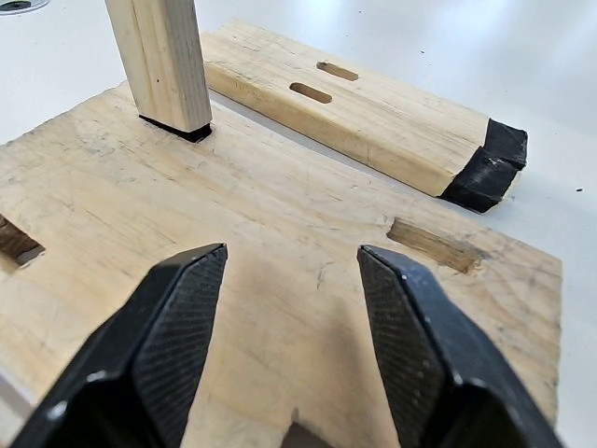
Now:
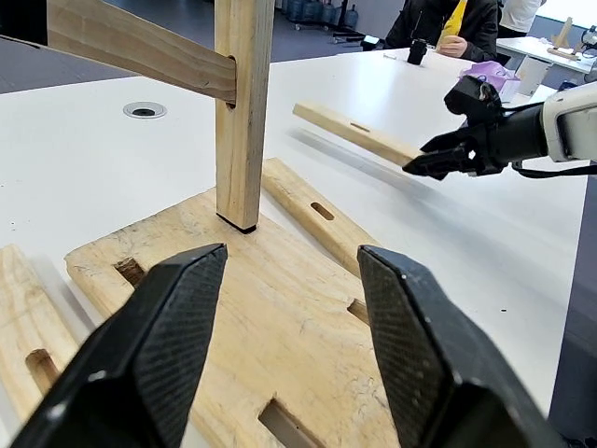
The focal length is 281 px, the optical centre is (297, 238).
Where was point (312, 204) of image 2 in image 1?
[291, 87]
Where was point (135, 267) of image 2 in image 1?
[5, 224]
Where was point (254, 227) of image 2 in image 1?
[206, 128]
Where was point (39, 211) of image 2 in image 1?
out of view
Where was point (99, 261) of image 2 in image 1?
out of view
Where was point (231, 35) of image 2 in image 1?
out of view
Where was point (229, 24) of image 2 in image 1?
out of view
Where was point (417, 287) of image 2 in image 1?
on the gripper
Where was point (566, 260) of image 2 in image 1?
out of view
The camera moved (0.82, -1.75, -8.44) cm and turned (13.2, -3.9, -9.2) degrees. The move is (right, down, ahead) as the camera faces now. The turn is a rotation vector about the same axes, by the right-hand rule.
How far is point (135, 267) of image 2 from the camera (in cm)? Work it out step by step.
Match in image 1: (5, 224)
Lens distortion: small
With the camera's turn undone = (5, 224) rotated by (-13.2, 3.9, 9.2) degrees = (43, 245)
Parallax in x = 43 - 135 = -92 px
Pixels from centre = 43 - 297 = -254 px
Depth = (focal length * move right - pixels from centre * move ahead) / parallax = (281 * 0.82 - (-254) * (-8.44)) / (-92) = (230.42 - 2143.76) / (-92) = -1913.34 / (-92) = 20.8 cm
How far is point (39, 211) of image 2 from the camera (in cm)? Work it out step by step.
Match in image 1: out of view, so can't triangulate
Depth ≈ 26.3 cm
